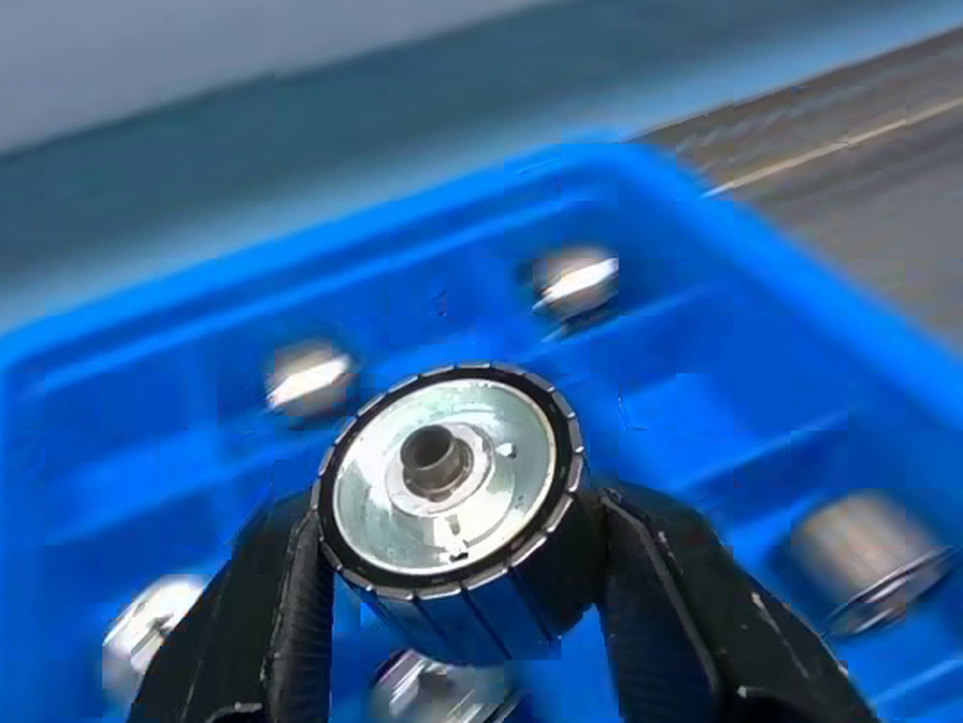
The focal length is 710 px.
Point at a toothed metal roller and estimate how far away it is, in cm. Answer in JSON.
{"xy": [454, 501], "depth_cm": 9.3}
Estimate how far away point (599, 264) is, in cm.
22.1
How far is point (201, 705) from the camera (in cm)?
6.3
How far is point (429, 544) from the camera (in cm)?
9.0
